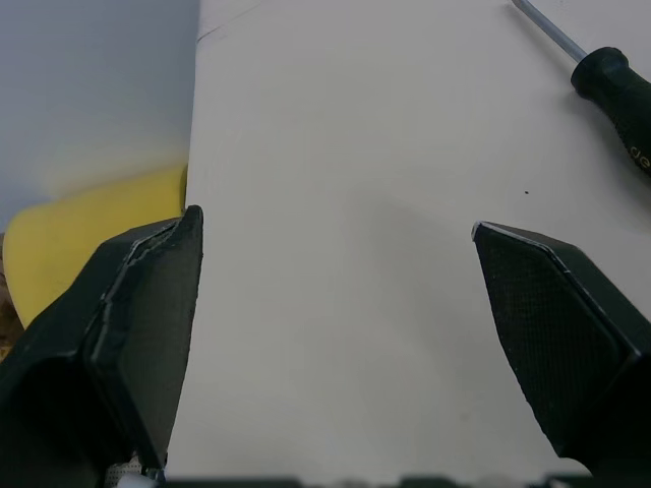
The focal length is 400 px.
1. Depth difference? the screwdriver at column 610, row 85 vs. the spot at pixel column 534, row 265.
10.7 cm
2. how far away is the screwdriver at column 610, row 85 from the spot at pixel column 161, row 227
20.4 cm
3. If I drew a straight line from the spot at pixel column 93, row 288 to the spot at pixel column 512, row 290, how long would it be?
7.7 cm
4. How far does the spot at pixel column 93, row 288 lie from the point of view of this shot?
5.9 cm
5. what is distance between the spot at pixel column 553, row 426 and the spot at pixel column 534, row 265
2.8 cm
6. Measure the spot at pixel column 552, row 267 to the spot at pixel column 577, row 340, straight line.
1.2 cm
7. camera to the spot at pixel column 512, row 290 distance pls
8.2 cm
